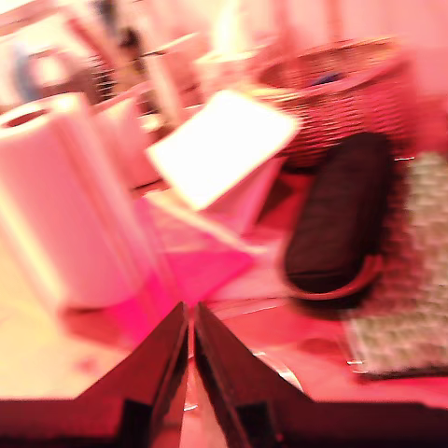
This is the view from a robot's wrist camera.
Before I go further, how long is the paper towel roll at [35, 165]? Approximately 22.2 cm
